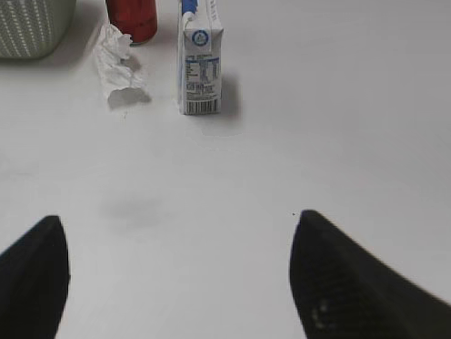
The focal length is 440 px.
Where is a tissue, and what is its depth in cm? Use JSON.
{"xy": [113, 47], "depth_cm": 47.8}
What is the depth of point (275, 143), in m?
0.435
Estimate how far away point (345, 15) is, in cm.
55.6
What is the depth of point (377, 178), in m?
0.409
